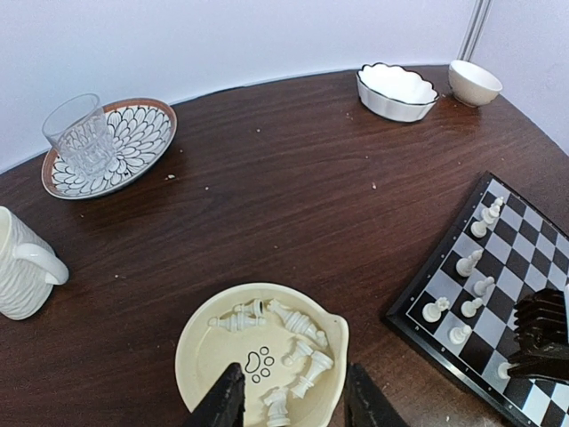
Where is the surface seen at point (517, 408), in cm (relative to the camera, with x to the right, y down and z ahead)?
(20.9, 17.2, 18.5)

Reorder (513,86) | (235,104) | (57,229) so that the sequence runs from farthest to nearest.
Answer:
(513,86)
(235,104)
(57,229)

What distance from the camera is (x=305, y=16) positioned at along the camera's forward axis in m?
0.447

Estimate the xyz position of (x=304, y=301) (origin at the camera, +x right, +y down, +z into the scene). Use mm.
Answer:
(9, 62, 229)

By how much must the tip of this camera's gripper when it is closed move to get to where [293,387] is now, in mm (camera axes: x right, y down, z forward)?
(0, 74, 114)

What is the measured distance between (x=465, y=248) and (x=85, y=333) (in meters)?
0.402

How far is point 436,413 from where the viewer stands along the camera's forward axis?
205 millimetres

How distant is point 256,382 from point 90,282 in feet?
0.664

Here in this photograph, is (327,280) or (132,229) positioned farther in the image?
(132,229)

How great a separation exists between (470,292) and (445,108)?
0.381m

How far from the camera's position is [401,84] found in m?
0.477

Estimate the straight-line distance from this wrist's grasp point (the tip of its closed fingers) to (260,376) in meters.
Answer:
0.144

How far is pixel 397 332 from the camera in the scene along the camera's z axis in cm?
24.5

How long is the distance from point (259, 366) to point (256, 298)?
0.057 metres

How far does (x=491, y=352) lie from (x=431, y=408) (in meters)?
0.077

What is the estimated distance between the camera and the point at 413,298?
25.4 cm

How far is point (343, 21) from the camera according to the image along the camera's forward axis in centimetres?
48.1

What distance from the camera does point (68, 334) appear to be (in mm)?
227

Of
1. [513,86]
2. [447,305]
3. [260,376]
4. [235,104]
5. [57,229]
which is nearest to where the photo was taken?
[260,376]

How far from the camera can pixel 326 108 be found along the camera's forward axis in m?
0.450

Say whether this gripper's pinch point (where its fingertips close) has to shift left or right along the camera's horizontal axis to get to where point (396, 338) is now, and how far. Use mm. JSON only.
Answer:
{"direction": "right", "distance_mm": 93}

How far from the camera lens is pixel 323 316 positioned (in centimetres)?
22.1

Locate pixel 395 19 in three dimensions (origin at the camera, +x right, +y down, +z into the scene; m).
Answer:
(0.218, -0.432, 0.511)

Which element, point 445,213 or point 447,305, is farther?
point 445,213

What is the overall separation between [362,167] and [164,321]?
0.292 m

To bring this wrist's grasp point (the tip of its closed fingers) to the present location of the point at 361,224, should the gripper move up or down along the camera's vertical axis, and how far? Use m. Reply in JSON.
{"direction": "up", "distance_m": 0.050}
